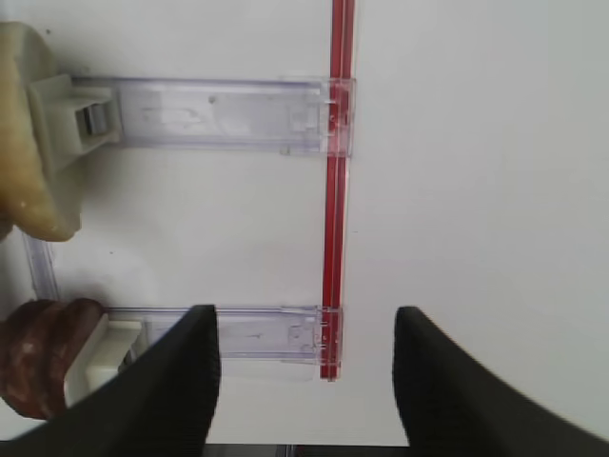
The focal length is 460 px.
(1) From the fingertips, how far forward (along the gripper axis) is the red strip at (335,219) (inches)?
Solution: 5.4 in
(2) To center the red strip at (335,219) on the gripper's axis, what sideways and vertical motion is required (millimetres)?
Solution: Right 17 mm / down 23 mm
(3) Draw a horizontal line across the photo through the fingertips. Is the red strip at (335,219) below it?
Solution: No
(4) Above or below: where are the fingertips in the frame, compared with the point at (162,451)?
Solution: Above
